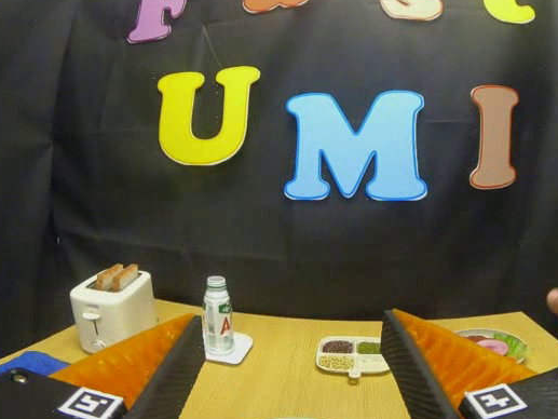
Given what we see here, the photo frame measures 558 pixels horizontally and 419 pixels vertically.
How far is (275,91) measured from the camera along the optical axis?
932 millimetres

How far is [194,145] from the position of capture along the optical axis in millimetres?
995

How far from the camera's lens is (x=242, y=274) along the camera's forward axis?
0.974 meters

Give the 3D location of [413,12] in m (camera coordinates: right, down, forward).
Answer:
(0.398, -0.656, 0.830)

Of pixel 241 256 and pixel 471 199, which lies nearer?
pixel 471 199

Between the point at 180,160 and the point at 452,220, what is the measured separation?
786 mm

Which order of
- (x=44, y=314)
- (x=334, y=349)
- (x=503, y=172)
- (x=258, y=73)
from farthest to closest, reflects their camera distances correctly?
(x=44, y=314) → (x=258, y=73) → (x=503, y=172) → (x=334, y=349)

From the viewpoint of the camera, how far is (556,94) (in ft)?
2.416

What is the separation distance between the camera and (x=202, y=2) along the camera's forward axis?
98.5 cm

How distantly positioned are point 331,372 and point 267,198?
1.745 ft

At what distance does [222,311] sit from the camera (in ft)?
2.270

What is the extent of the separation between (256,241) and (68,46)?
46.61 inches

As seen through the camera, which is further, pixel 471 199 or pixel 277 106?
pixel 277 106

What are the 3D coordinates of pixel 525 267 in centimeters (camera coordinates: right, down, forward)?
(67.7, 20.1, 80.0)

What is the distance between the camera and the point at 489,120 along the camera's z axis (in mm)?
799

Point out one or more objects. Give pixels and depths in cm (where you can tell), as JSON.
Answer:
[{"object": "white toaster", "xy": [110, 306], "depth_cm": 60.5}, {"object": "wooden table", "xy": [280, 381], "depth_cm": 60.6}, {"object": "blue cloth", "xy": [24, 365]}, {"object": "divided tray", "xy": [352, 354], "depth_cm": 68.4}, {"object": "small bottle", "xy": [217, 316], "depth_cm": 68.8}]

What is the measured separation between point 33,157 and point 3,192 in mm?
202

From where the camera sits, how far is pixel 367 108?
2.865 ft
